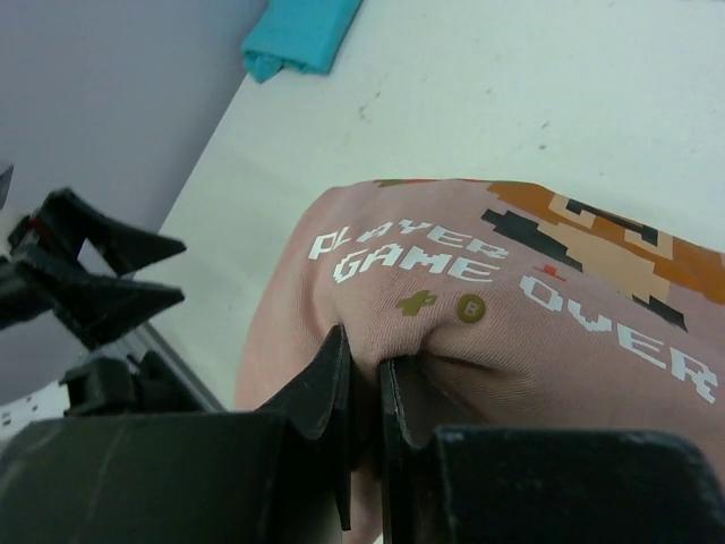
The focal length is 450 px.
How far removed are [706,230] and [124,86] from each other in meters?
0.80

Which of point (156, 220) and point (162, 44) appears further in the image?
point (156, 220)

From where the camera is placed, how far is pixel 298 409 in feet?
0.26

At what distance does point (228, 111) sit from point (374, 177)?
1.226 ft

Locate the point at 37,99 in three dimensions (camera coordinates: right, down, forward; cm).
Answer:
(-47.8, -25.8, 63.0)

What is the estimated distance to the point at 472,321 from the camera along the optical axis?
4.63 inches

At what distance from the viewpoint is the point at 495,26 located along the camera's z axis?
1.838ft

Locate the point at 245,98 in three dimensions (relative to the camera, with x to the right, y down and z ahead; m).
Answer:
(-0.225, -0.322, 0.788)

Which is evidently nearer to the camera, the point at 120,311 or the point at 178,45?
the point at 120,311

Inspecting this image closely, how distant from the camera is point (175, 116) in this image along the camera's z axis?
78.0 cm

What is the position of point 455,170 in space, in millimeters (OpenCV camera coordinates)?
(102, -132, 540)

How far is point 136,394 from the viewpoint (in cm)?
58.9

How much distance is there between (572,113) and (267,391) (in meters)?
0.47

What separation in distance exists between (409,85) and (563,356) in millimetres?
565

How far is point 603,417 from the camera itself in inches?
4.79

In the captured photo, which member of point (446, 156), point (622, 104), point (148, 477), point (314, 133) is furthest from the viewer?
point (314, 133)

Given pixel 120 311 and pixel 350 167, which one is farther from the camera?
pixel 350 167

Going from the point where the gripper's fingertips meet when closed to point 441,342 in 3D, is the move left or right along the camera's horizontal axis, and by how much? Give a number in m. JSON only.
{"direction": "right", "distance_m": 0.019}

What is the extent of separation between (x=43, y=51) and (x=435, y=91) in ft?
1.79

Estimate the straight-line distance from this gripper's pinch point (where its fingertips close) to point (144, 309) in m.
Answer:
0.31

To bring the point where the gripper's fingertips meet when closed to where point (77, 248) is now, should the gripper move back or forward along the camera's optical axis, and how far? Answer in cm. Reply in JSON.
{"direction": "forward", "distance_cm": 26.7}

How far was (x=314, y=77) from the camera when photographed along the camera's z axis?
0.71m

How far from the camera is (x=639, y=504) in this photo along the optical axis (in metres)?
0.03

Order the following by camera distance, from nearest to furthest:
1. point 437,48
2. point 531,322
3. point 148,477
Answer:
1. point 148,477
2. point 531,322
3. point 437,48

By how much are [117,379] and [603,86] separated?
67.9cm

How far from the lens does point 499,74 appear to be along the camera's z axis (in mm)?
542

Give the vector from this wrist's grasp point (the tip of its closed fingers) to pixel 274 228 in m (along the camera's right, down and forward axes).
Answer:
(-0.145, -0.094, 0.523)
